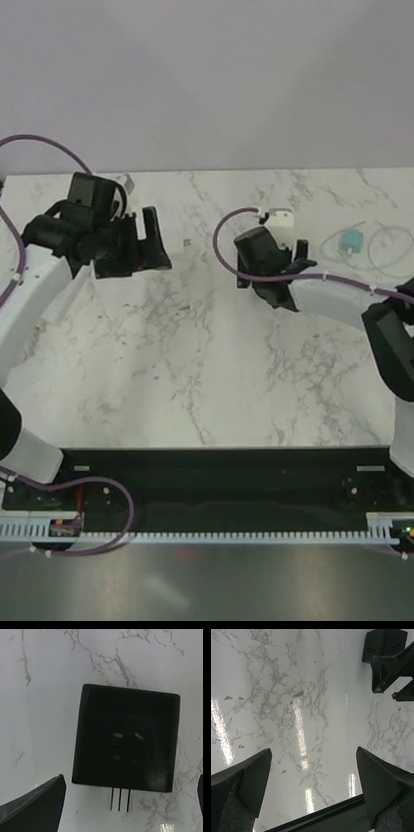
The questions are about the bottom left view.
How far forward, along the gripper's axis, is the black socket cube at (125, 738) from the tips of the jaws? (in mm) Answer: 15
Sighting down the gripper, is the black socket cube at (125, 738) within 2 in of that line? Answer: Yes.
